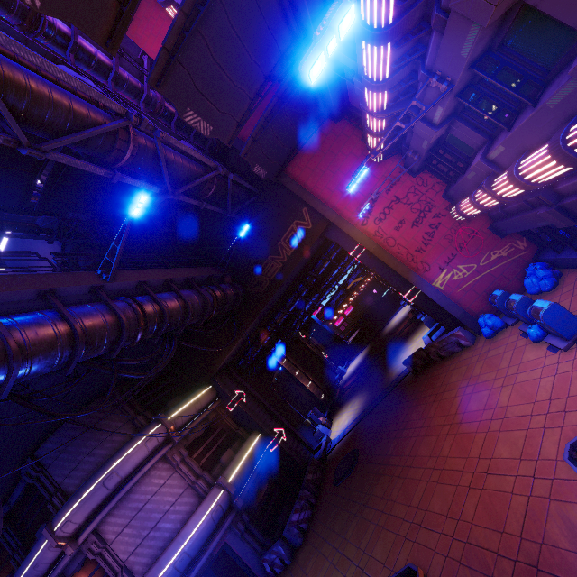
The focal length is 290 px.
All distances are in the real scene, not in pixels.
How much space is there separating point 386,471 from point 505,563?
20.9 ft

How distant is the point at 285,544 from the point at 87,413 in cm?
1155

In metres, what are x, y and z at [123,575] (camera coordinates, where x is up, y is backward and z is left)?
(-12.74, -12.80, 7.34)

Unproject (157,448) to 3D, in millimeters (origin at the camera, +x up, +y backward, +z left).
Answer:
(-8255, -14883, 6767)

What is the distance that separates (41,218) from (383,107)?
1832 centimetres

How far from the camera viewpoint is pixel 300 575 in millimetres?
11688

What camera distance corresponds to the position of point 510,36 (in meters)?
5.67

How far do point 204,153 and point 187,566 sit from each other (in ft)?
61.8

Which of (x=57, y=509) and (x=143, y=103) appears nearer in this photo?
(x=143, y=103)

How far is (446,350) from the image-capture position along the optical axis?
14352mm

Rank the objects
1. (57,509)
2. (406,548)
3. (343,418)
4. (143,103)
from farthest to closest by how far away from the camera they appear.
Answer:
(343,418), (57,509), (143,103), (406,548)

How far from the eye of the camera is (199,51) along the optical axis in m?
7.39

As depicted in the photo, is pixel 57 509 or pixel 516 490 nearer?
pixel 516 490

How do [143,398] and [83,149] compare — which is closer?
[83,149]

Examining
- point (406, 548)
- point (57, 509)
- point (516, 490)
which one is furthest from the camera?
point (57, 509)

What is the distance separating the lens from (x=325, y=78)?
1112cm

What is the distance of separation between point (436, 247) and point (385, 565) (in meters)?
12.0

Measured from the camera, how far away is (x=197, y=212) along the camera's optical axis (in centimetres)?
1981

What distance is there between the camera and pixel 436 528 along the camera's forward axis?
779cm

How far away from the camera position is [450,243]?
13.4 metres

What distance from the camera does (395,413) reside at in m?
15.0

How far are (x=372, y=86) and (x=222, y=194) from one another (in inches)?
367

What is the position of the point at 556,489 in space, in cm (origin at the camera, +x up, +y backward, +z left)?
(-418, -598, -556)
